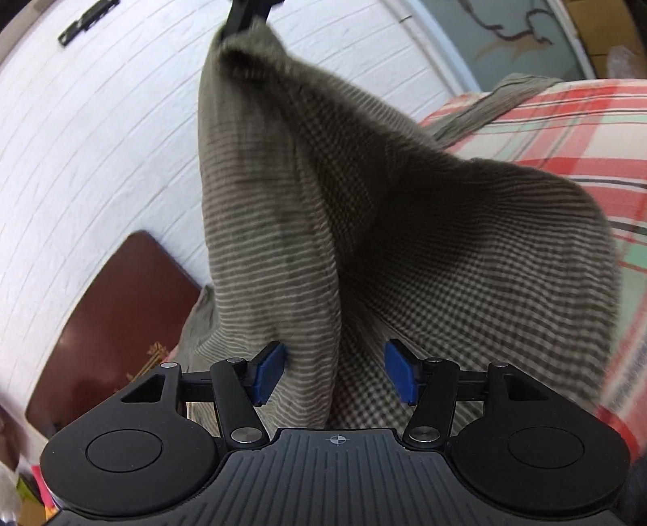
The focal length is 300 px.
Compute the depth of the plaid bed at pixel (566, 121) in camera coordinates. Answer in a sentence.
The depth of the plaid bed at pixel (566, 121) is 24.0 centimeters.
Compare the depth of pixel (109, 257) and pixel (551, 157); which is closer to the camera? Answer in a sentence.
Pixel (109, 257) and pixel (551, 157) differ in depth, and the closer of them is pixel (551, 157).
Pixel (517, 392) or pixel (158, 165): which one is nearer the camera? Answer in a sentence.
Between pixel (517, 392) and pixel (158, 165), the one more in the foreground is pixel (517, 392).
